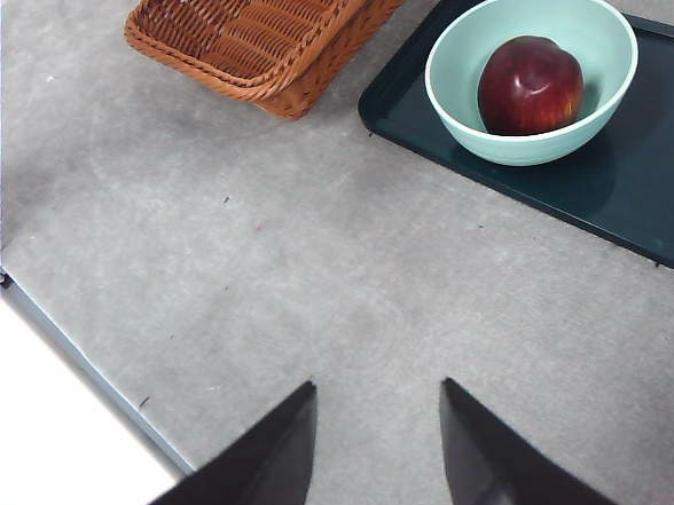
Is the bowl at (451, 80) further left than the gripper is?
Nope.

How far does the plum at (530, 85) sit from the gripper fingertips (centimetres)? Digits only.
24.2

Looking at this photo, what's the depth of the bowl at (451, 80) (centimetres)? Digits only.
33.9

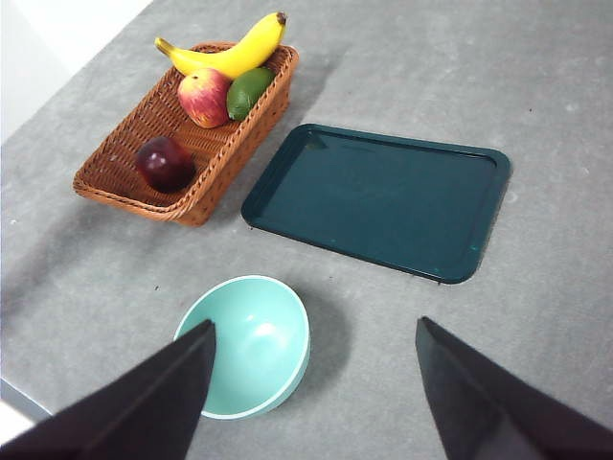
Is the dark green tray at (378, 196) further left than the gripper is?
Nope.

How far does the mint bowl at (247, 346) sit from the gripper fingertips (centimetres)? Digits only.
30.2

Looking at this photo, what's the depth of the dark green tray at (378, 196) (centimetres)? Digits only.
46.4

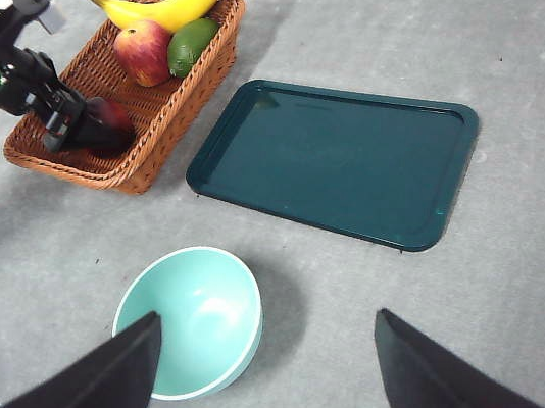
Is the basket at (142, 146) further left than the gripper is?
Yep.

How far does the bowl at (192, 319) sit from the gripper fingertips (centimetres)? Digits only.
30.0

Looking at this photo, what's the depth of the basket at (142, 146) (centimetres)? Digits only.
45.4

